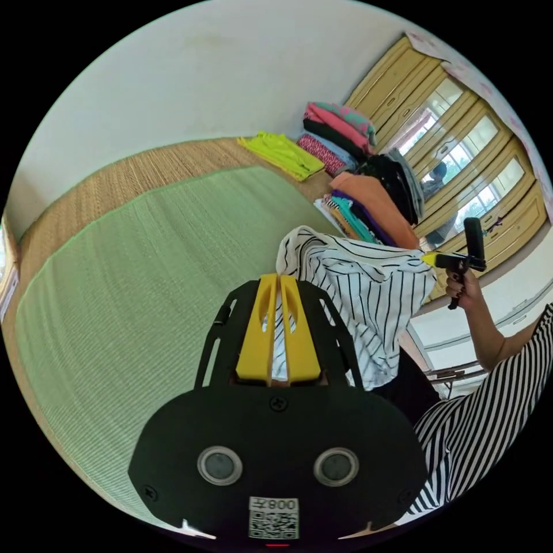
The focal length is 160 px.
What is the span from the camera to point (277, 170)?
50.1 centimetres

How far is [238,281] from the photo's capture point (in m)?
0.280

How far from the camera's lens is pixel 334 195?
1.497ft

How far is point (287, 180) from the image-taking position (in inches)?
19.44

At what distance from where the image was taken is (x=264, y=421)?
41 mm

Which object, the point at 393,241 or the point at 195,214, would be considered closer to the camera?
the point at 195,214

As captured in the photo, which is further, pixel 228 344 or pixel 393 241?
pixel 393 241

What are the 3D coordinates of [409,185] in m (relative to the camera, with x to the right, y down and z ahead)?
(0.542, -0.399, 0.469)

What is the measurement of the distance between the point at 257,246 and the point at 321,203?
0.981 ft

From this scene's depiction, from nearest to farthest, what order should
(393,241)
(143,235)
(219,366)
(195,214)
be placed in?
(219,366)
(143,235)
(195,214)
(393,241)

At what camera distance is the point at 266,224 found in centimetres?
36.7

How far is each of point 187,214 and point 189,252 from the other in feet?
0.314

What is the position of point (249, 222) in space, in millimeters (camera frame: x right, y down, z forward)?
(-69, -134, 348)

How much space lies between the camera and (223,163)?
0.407 m

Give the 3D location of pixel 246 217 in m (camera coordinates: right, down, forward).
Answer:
(-0.078, -0.147, 0.350)

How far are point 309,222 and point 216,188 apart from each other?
26.7 centimetres

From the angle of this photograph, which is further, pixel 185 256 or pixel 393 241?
pixel 393 241

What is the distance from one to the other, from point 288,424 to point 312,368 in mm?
27

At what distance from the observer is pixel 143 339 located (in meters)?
0.183

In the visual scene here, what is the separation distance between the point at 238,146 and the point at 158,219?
18.41 inches

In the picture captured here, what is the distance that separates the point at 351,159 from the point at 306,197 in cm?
42.8

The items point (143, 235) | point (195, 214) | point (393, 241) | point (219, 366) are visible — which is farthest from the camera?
point (393, 241)

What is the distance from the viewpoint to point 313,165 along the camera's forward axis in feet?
1.893
